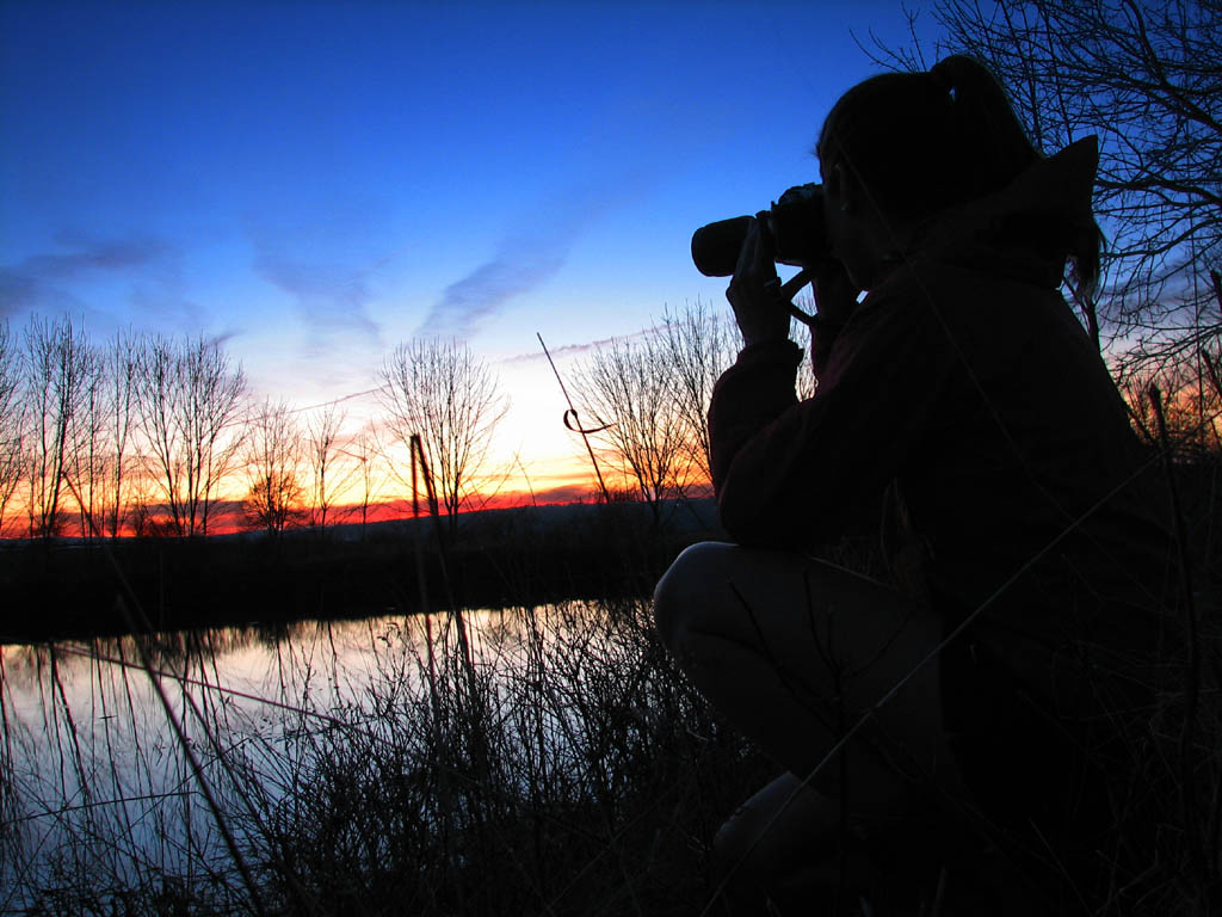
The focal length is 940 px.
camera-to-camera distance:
1.094 m
